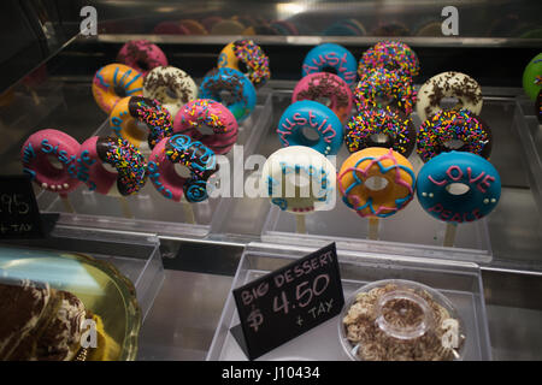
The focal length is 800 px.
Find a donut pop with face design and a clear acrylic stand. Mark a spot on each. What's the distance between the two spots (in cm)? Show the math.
Donut pop with face design: pixel (299, 179), depth ≈ 76.9 cm
Clear acrylic stand: pixel (149, 199), depth ≈ 89.6 cm
Offset across the image ≈ 16.5 cm
Depth offset = 89.6 - 76.9 = 12.7 cm
Straight-line distance = √(offset across the image² + depth offset²) = √(16.5² + 12.7²) = 20.8 cm
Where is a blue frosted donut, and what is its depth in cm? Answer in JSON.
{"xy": [460, 175], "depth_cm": 71.6}
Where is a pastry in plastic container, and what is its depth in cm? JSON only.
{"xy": [401, 324], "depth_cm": 68.2}
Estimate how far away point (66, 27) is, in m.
1.00
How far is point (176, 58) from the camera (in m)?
1.08
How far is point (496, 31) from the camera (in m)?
0.92
